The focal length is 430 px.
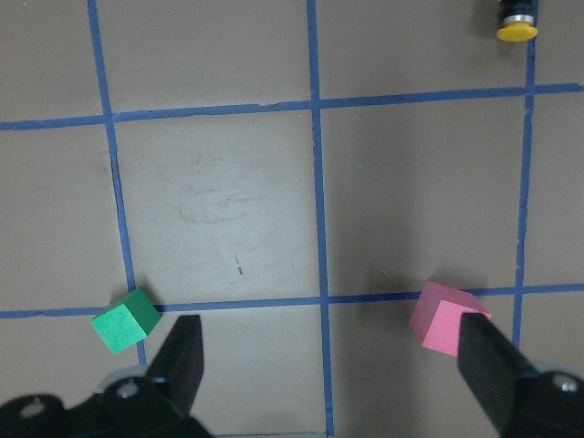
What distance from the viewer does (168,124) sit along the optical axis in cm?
49.0

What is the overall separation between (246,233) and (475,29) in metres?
0.344

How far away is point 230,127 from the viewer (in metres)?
0.490

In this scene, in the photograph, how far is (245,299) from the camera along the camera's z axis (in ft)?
1.752

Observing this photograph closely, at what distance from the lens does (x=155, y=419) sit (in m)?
0.085

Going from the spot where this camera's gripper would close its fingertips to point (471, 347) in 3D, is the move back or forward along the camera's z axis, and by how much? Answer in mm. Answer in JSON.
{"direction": "back", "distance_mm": 26}

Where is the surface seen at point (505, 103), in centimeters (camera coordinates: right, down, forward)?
(23.2, -12.9, 48.1)

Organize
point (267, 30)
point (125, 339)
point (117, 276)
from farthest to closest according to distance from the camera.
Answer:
point (117, 276), point (125, 339), point (267, 30)

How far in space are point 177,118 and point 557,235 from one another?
1.544 ft

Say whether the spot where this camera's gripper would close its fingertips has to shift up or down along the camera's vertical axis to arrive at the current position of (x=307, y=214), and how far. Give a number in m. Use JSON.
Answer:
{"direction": "up", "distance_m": 0.042}

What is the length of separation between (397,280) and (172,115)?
0.331 m

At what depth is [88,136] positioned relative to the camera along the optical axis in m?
0.494

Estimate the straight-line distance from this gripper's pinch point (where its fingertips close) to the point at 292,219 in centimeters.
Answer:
35.5

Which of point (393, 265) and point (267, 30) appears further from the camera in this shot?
point (393, 265)

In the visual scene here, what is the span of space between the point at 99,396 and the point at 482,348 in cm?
10.3

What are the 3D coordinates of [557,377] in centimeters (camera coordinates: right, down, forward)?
(6.2, 3.8, 10.1)

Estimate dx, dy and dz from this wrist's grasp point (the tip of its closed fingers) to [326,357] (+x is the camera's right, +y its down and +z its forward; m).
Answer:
(0.023, 0.141, 0.390)

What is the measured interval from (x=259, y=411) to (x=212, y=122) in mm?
378

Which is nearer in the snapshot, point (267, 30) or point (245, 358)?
point (267, 30)

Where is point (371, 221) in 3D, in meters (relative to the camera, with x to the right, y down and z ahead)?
(0.087, 0.004, 0.510)

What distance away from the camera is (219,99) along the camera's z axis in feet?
1.587

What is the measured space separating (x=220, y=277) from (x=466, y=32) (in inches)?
15.73

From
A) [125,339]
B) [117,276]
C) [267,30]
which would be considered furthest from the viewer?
[117,276]

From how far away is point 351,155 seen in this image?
494mm

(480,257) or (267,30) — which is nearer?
(267,30)

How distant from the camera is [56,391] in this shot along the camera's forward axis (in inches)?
22.27

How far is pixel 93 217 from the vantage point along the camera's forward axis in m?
0.514
